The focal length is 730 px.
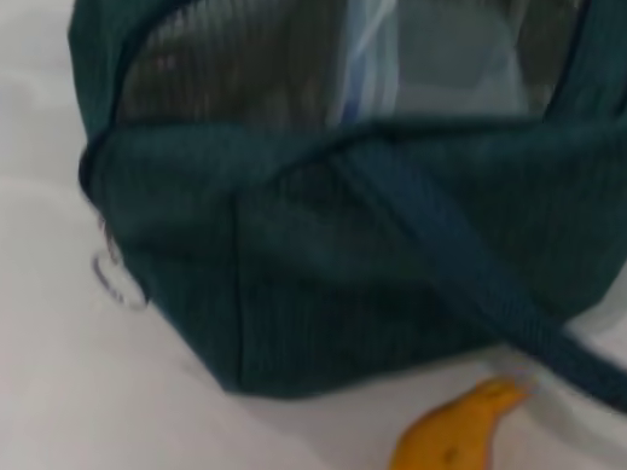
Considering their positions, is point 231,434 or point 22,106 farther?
point 22,106

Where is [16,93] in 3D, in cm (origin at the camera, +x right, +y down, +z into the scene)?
(-18.6, -8.9, 46.5)

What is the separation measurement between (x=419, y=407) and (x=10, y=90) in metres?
0.326

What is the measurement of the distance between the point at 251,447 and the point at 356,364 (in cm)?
5.7

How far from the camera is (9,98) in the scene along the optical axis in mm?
463

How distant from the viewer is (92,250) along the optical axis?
0.382 meters

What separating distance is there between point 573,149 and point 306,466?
0.166m

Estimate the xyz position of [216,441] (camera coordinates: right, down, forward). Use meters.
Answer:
(-0.041, 0.087, 0.314)

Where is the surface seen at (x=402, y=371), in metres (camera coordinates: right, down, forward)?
(0.040, 0.061, 0.327)

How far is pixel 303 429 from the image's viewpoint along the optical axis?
1.032 feet

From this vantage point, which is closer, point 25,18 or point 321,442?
point 321,442

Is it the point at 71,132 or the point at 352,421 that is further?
the point at 71,132

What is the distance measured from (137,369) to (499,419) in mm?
161

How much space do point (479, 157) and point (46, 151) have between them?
11.45 inches

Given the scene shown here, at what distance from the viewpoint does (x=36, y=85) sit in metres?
0.469

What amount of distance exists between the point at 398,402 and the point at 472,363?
39 mm

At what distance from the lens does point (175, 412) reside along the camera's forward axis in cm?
32.3

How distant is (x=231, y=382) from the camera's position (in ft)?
1.005

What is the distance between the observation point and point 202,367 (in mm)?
336

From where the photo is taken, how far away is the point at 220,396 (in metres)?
0.326

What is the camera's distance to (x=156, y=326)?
0.351m
